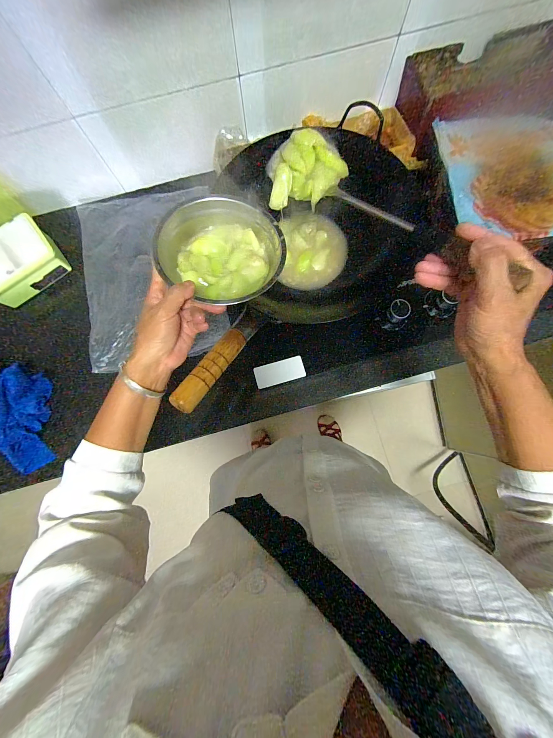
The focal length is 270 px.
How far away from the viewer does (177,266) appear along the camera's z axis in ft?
1.23

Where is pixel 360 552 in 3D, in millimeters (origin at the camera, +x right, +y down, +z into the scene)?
(69, 151, 221)

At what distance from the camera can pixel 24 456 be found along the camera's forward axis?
527 millimetres

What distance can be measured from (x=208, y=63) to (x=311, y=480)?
2.264 feet

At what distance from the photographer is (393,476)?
129.9cm

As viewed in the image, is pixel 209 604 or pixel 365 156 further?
pixel 365 156

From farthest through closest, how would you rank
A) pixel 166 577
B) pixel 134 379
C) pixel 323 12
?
pixel 323 12
pixel 134 379
pixel 166 577

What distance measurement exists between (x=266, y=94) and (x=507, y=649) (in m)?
0.79

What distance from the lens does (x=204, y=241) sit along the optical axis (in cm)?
38.0

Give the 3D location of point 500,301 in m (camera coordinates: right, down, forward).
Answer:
(0.194, -0.059, 0.232)

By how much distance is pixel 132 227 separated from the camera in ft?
2.05

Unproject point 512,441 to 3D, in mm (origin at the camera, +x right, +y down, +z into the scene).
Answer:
(247, 75, 280)

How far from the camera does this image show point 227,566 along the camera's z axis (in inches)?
8.28

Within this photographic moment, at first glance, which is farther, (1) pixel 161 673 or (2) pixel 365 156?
(2) pixel 365 156

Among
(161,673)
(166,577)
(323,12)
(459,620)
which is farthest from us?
(323,12)

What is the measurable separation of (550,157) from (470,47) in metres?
0.27

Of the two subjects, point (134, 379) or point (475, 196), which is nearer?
point (134, 379)

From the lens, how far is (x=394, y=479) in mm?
1293

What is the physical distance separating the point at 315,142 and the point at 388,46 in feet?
1.12

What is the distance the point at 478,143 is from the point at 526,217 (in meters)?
0.17

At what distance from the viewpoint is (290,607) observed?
175mm

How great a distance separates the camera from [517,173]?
51.4 centimetres

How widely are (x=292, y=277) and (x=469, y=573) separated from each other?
0.46 meters
